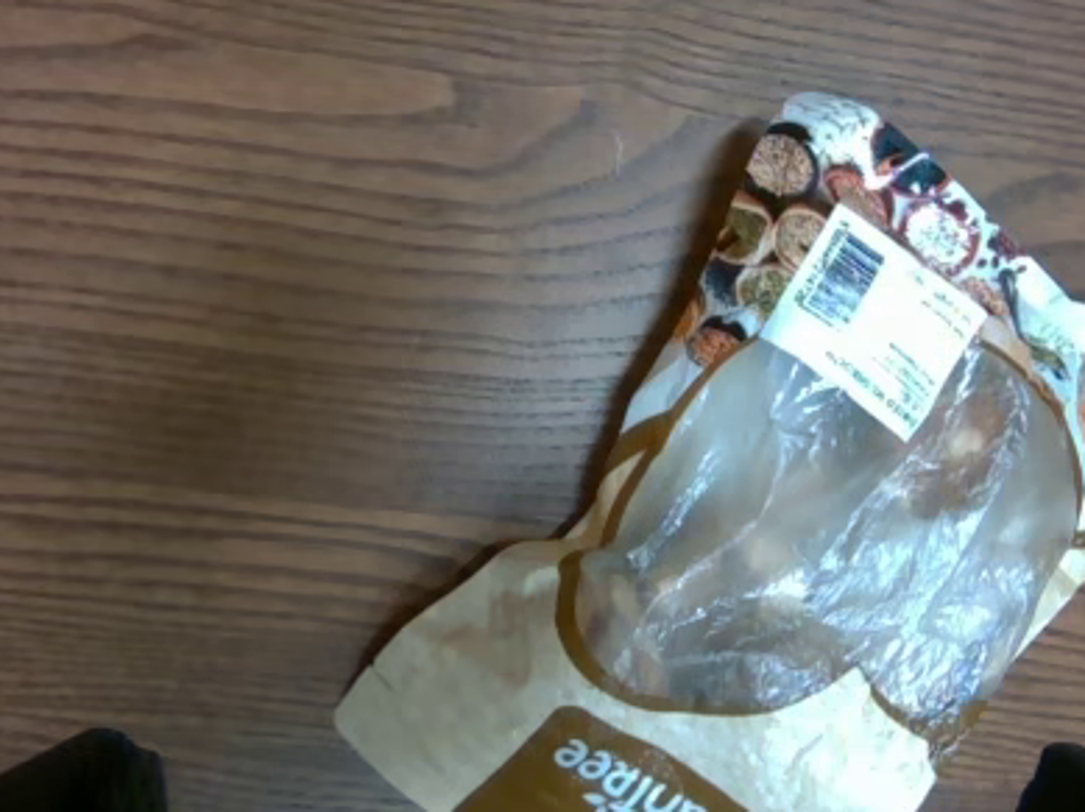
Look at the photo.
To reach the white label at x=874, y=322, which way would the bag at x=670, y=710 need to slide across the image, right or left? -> right
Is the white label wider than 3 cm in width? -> yes
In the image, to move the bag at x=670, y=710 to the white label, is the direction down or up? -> up
